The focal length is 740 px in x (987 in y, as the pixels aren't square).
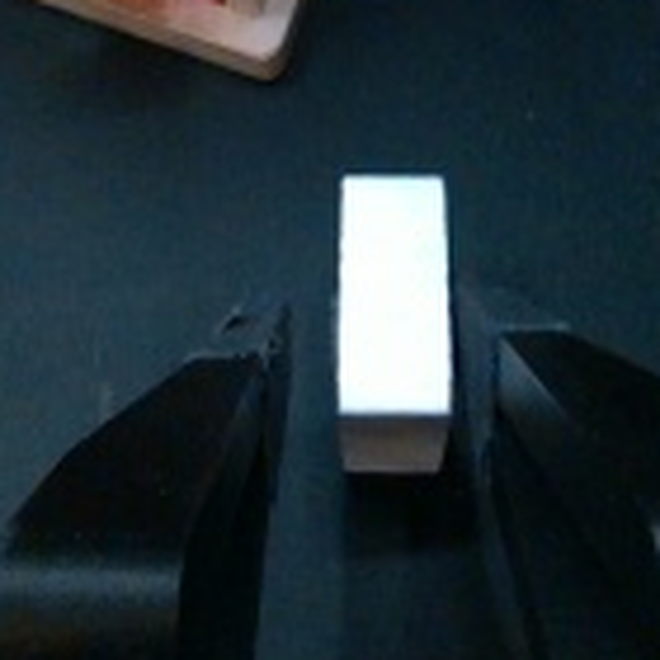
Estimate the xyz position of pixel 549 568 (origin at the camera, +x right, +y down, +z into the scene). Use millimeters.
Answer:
(33, 27, 114)

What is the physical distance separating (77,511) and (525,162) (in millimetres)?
136

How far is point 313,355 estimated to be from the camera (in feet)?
0.571

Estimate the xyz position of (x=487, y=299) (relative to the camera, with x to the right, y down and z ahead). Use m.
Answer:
(0.027, -0.004, 0.126)

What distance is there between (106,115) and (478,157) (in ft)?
0.321

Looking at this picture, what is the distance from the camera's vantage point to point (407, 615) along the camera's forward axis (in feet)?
0.522

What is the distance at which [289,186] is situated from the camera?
0.610ft

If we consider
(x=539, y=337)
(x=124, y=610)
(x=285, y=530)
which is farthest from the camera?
(x=285, y=530)

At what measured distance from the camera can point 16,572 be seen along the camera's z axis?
0.075 metres

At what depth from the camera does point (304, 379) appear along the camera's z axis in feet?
0.568

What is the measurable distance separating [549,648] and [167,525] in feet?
0.194

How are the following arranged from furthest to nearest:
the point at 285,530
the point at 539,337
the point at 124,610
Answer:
1. the point at 285,530
2. the point at 539,337
3. the point at 124,610

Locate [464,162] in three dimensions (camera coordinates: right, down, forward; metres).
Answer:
(0.034, -0.032, 0.185)

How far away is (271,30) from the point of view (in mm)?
186

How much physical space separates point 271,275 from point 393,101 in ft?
0.157

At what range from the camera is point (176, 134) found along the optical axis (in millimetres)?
191

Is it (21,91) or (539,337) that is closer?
(539,337)

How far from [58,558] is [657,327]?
0.462 feet

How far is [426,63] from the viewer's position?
7.59 inches

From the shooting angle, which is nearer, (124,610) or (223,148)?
(124,610)

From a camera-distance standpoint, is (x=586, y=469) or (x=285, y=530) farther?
(x=285, y=530)

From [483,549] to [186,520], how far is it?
0.097 meters

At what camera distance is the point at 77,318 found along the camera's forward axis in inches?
7.08
